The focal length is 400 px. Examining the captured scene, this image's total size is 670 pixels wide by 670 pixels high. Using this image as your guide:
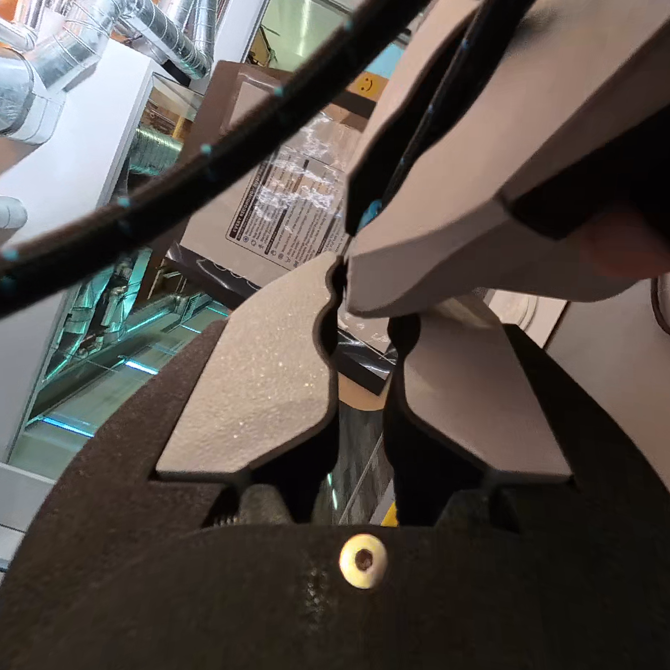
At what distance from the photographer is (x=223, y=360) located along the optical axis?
0.286 ft

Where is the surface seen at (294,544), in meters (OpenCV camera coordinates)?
(-0.005, 0.026, 0.056)

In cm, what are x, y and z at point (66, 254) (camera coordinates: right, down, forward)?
(-3.5, -1.1, 5.6)

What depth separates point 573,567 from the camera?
5.1cm

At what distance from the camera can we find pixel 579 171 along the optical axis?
4.7cm

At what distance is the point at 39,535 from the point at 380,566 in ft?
0.15

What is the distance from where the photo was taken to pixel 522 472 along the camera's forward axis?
0.07m

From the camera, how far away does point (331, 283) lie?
11.0cm

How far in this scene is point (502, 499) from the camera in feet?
0.21

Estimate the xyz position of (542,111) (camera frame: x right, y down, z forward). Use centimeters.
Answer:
(2.9, -3.1, 4.9)

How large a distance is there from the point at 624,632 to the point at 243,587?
0.04m

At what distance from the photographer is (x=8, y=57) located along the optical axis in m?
2.08

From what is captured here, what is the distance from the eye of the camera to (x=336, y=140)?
0.42m

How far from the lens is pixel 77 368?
4859 mm
